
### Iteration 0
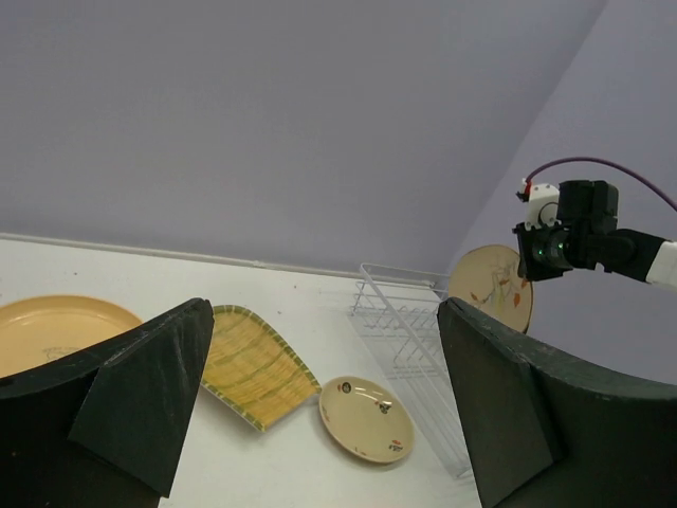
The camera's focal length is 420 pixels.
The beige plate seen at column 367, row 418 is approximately 152 mm in width.

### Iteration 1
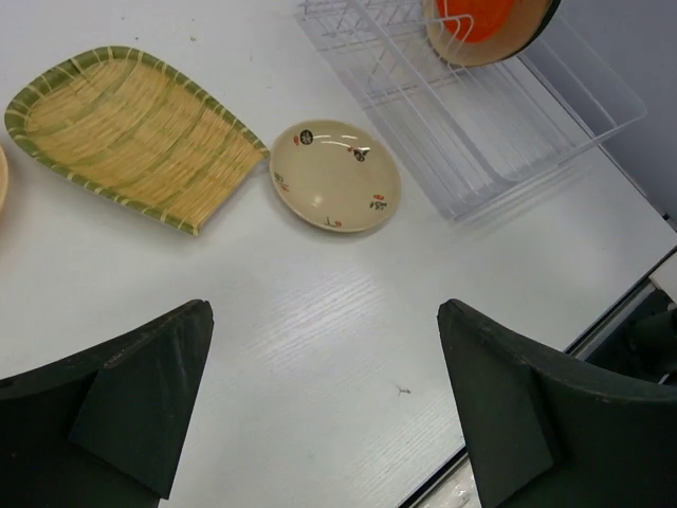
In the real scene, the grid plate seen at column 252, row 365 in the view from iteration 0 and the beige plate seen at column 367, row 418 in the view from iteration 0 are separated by 188 mm, point to point.
